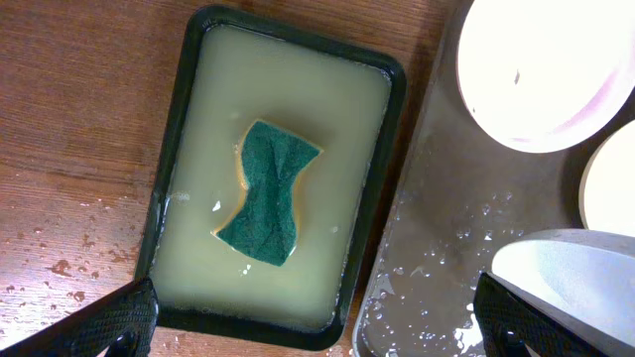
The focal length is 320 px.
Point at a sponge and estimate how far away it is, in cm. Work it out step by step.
Pixel: (276, 154)
Edges: (249, 256), (287, 132)
Size in the image = sqrt((287 - 249)^2 + (256 - 132)^2) = 130 px
True size: about 11.9 cm
Distance from the camera = focal length * true size / size in the image = 320 * 11.9 / 130 = 29.3 cm
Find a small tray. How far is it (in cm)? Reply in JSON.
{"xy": [212, 16], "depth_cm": 27.3}
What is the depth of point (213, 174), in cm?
30.0
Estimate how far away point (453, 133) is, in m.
0.33
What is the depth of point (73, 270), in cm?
29.6
